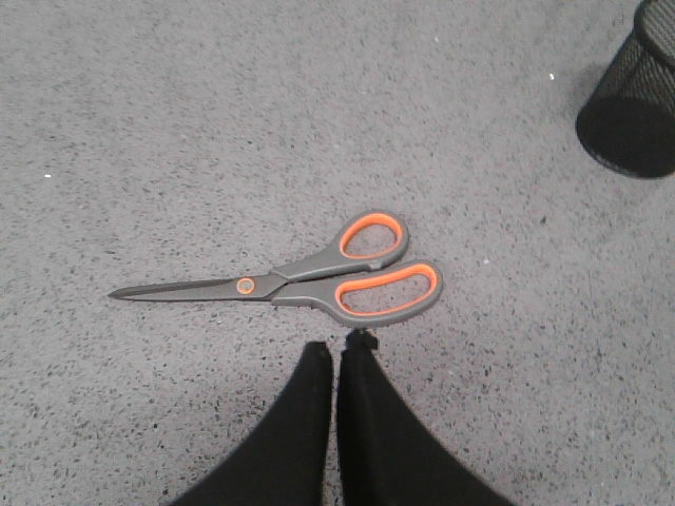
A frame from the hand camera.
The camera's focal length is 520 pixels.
How far apart are the fingertips and the scissors in centimeters?
=> 20.8
